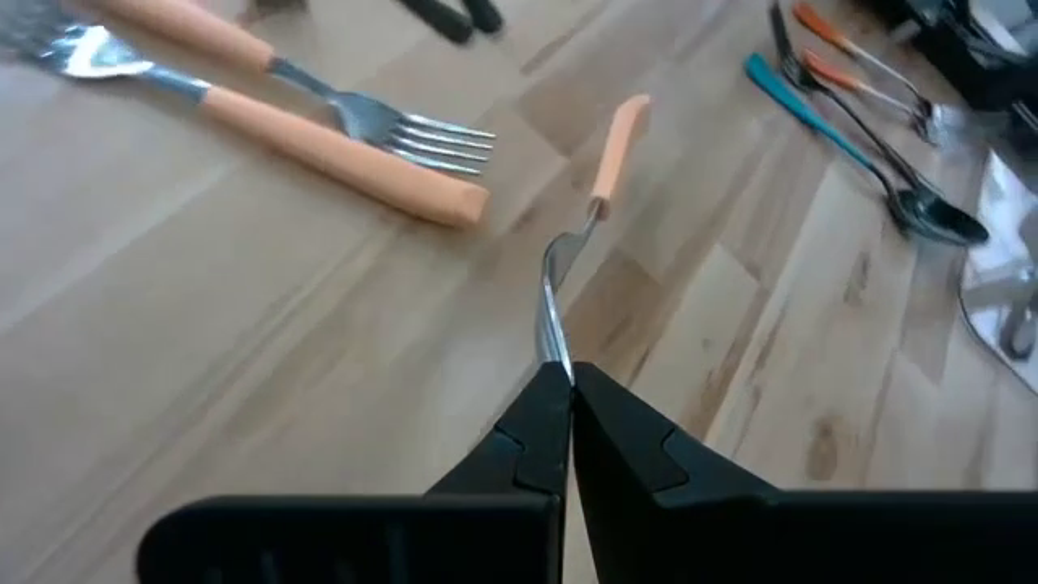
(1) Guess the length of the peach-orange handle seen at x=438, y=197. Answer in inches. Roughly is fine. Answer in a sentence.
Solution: At its longest, the peach-orange handle seen at x=438, y=197 measures roughly 4 inches.
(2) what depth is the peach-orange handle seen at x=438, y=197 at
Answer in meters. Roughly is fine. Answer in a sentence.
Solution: From where the picture was taken, the peach-orange handle seen at x=438, y=197 is about 0.21 meters away.
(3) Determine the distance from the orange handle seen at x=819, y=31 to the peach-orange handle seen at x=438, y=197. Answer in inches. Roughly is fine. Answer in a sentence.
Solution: From the orange handle seen at x=819, y=31 to the peach-orange handle seen at x=438, y=197 it is 14 inches.
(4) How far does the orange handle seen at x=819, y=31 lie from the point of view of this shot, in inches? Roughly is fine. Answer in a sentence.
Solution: Seen from the camera, the orange handle seen at x=819, y=31 lies at a depth of 15 inches.
